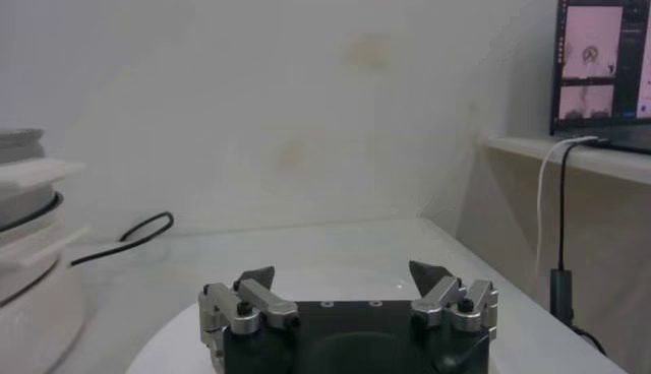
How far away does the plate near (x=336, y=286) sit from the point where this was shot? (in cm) 43.6 centimeters
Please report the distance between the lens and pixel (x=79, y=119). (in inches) 22.4 inches
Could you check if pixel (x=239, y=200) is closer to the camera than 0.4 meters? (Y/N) N
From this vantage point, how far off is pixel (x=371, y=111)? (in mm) 648 millimeters
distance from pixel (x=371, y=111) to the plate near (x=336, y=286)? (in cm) 35.8 centimeters
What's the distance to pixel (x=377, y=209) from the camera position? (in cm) 70.2 centimeters
